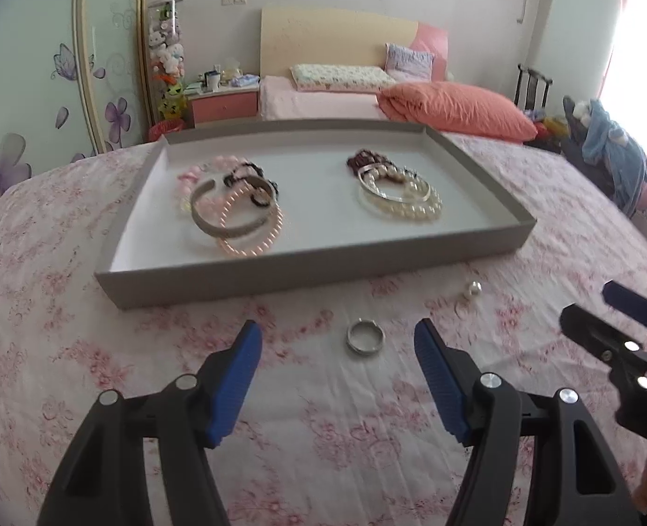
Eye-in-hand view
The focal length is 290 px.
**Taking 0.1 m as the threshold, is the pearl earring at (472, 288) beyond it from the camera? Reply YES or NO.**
YES

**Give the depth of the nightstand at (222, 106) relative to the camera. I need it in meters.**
1.584 m

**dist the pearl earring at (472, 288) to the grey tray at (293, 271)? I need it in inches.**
4.7 in

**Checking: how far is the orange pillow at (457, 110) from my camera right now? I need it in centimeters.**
99.3 cm

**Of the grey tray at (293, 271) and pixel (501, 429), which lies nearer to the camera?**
Pixel (501, 429)

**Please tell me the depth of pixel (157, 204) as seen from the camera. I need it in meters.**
0.228 m

